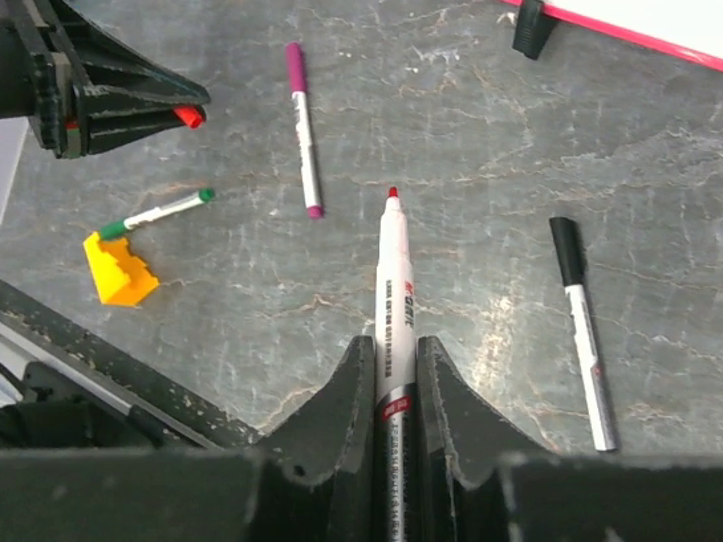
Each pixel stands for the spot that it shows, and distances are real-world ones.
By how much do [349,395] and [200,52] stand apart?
49.1 centimetres

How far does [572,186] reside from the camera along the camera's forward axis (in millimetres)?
335

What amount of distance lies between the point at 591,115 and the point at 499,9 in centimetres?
10.0

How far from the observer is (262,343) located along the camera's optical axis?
44.6 centimetres

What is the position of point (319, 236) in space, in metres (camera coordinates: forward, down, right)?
(0.429, -0.025, -0.030)

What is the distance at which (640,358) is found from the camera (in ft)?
1.000

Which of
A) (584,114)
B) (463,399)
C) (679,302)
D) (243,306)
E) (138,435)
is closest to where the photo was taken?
(463,399)

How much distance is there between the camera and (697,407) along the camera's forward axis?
287 millimetres

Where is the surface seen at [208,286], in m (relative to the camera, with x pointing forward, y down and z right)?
(0.482, 0.013, -0.124)

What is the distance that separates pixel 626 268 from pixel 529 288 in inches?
2.24

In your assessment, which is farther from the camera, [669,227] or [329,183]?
[329,183]

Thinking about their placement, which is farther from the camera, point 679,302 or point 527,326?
point 527,326

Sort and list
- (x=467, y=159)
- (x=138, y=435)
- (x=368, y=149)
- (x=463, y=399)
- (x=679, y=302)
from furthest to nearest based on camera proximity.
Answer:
1. (x=138, y=435)
2. (x=368, y=149)
3. (x=467, y=159)
4. (x=679, y=302)
5. (x=463, y=399)

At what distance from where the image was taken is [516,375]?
340mm

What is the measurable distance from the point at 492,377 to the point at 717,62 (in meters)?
0.211

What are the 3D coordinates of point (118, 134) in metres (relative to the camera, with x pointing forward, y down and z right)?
(0.385, -0.088, -0.156)

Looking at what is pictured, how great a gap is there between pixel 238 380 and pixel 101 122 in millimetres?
208

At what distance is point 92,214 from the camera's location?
576 mm

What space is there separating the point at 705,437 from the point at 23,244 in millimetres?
649

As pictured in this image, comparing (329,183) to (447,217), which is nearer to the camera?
(447,217)

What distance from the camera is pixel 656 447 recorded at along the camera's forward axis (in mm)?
296

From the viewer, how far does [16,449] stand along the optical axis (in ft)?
1.461

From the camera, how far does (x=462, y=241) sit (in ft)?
1.211
